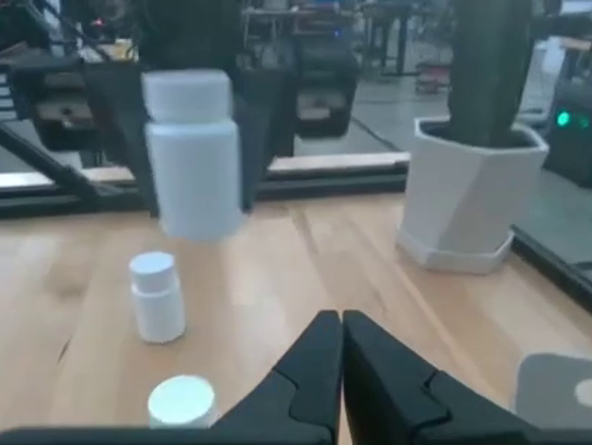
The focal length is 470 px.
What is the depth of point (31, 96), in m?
0.241
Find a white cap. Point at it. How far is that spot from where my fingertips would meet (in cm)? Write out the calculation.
Where the fingertips would meet: pixel (343, 339), depth ≈ 10.9 cm
White cap: pixel (179, 406), depth ≈ 25.1 cm
Forward = object depth - fingertip depth = 25.1 - 10.9 = 14.2 cm
Right of the fingertips ≈ -7.4 cm
Down from the fingertips ≈ 6.0 cm
Straight-line distance = √(forward² + right² + down²) = √(14.2² + (-7.4)² + 6.0²) = 17.1 cm
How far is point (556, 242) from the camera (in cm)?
255.0
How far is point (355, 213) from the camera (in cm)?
64.6
